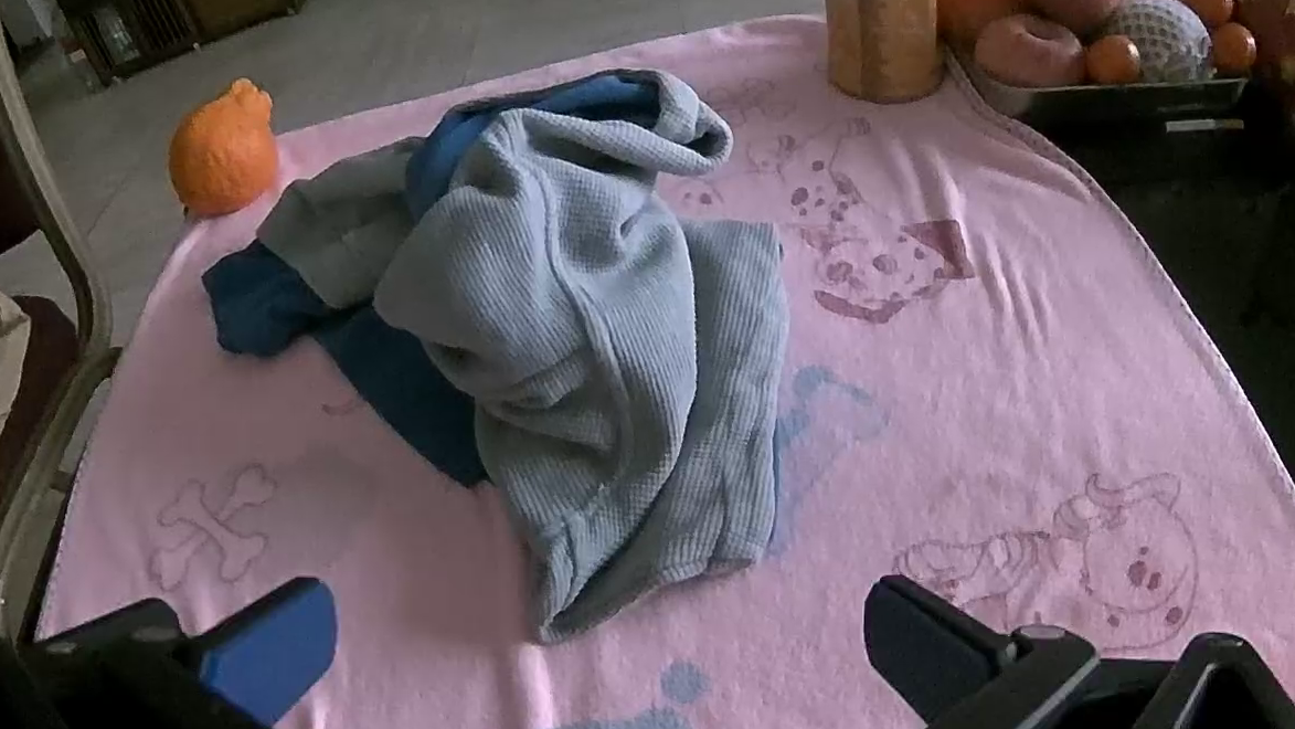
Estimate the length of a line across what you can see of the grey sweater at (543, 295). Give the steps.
Actual span ≈ 20.2 cm
Endpoints: (475, 142), (670, 581)
Span in the image = √((670 − 475)² + (581 − 142)²) = 480 px
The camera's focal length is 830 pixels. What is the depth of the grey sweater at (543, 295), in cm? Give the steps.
Depth = focal length × actual span ÷ span in the image = 830 × 20.2 ÷ 480 = 34.9 cm
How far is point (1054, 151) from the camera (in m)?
0.470
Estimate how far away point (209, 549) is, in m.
0.412
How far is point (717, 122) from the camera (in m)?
0.380
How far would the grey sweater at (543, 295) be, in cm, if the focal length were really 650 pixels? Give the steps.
Depth = focal length × actual span ÷ span in the image = 650 × 20.2 ÷ 480 = 27.4 cm
